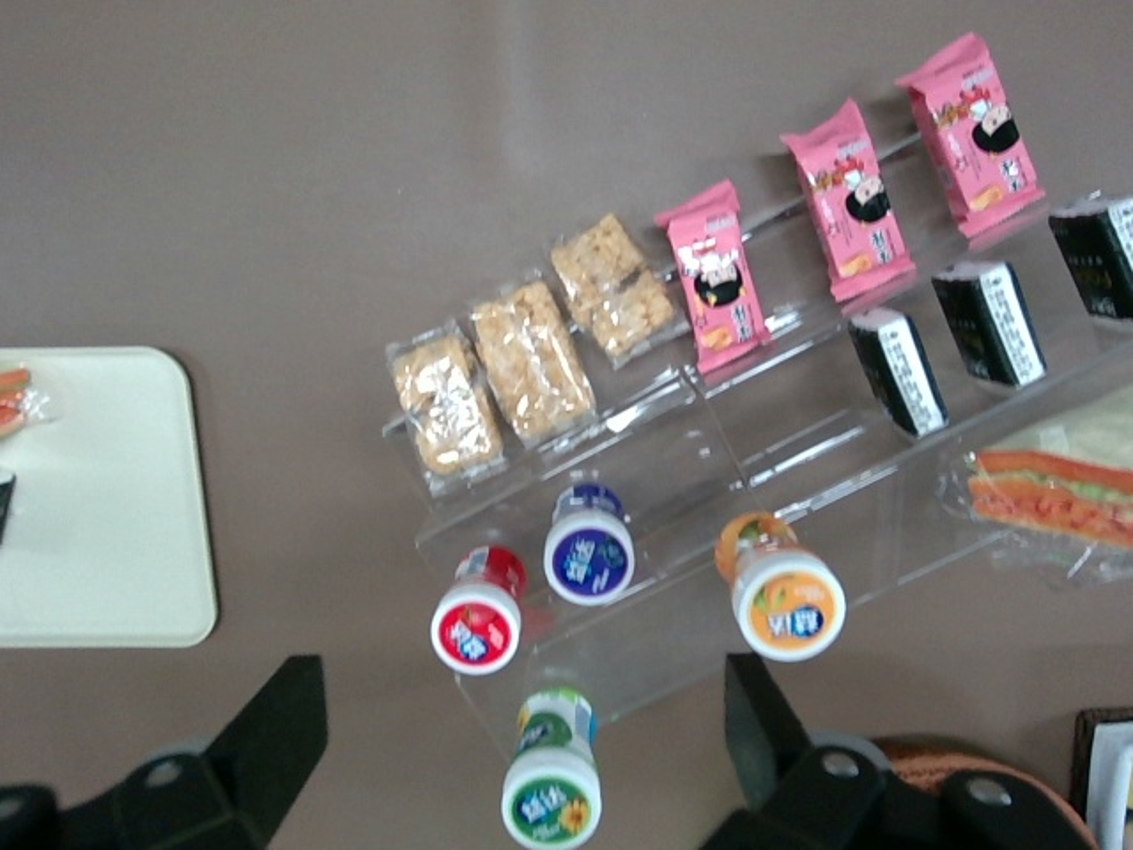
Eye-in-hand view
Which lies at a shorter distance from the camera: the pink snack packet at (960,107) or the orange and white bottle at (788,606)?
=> the orange and white bottle
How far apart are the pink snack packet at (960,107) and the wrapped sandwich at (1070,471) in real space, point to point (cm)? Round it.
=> 26 cm
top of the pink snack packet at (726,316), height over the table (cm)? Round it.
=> 6 cm
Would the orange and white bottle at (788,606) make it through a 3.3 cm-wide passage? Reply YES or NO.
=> NO
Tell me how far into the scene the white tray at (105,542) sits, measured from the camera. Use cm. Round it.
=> 60 cm
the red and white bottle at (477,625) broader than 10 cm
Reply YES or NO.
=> NO
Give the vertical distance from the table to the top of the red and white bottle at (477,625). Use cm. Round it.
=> 17 cm
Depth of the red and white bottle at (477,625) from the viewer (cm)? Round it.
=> 42 cm
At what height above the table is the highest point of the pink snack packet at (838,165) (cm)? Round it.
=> 6 cm
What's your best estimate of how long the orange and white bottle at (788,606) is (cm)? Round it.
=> 9 cm
